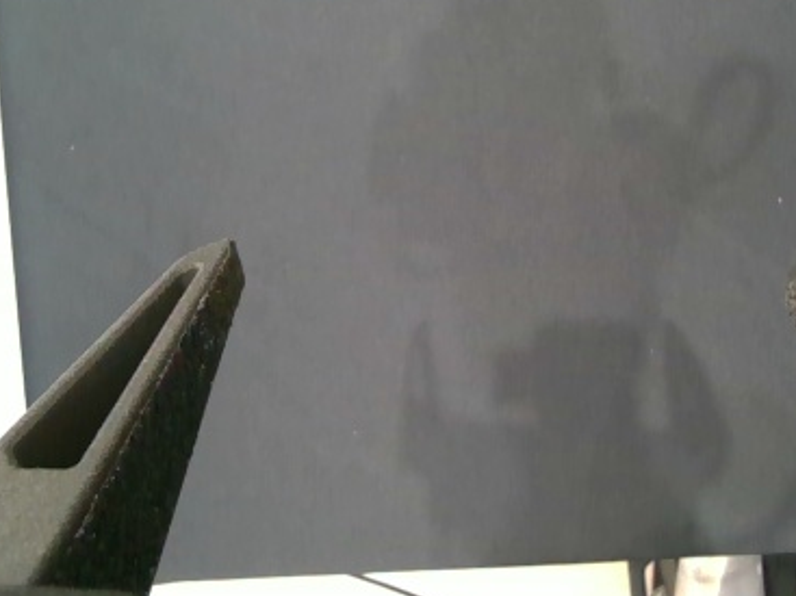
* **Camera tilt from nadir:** 13 deg
